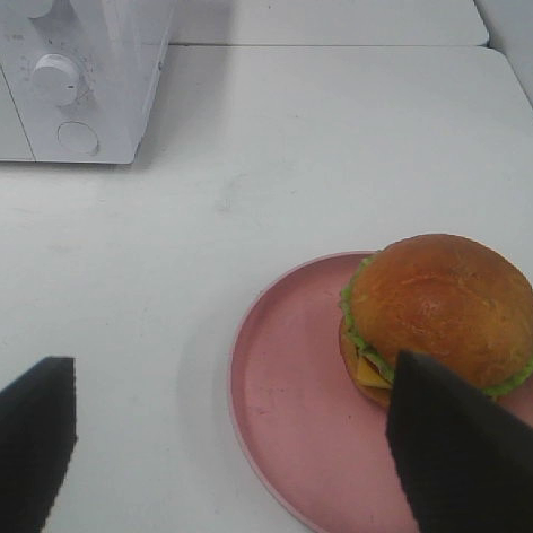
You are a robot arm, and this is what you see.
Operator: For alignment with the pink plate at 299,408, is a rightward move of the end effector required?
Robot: yep
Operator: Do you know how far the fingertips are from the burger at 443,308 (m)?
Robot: That's about 0.215 meters.
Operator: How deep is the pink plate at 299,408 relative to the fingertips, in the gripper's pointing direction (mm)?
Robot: Close to 216 millimeters.
